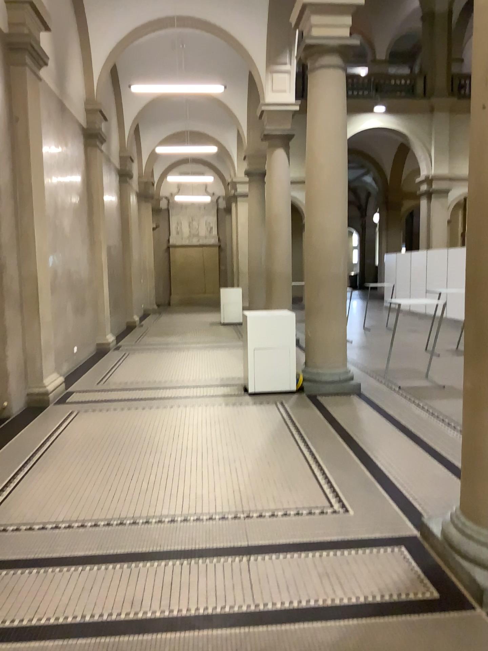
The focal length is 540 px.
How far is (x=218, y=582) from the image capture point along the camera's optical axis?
2693mm

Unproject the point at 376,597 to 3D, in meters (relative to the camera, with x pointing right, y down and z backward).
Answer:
(0.62, 1.30, -2.52)

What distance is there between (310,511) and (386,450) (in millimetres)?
1275

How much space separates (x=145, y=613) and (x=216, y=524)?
88cm

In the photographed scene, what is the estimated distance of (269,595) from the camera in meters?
2.58

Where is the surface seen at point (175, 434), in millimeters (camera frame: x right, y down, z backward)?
(-619, 1067, -4961)

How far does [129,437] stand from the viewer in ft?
16.1

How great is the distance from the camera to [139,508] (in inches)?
139

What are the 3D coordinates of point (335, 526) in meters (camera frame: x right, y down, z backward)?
(0.55, 1.24, -3.23)

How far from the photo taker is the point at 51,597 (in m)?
2.59

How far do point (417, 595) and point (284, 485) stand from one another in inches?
55.5

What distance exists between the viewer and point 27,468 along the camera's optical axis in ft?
13.8

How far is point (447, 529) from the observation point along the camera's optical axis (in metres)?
2.83

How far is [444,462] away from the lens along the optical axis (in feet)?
13.8

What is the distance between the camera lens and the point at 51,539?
10.4 feet
